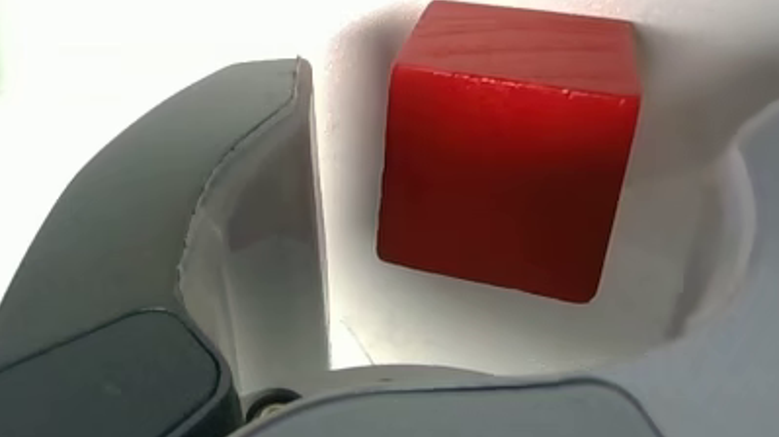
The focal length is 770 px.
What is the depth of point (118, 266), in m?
0.08
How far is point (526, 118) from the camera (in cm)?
12.3
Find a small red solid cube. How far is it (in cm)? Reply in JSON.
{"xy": [506, 145], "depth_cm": 12.6}
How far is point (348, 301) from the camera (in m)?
0.20
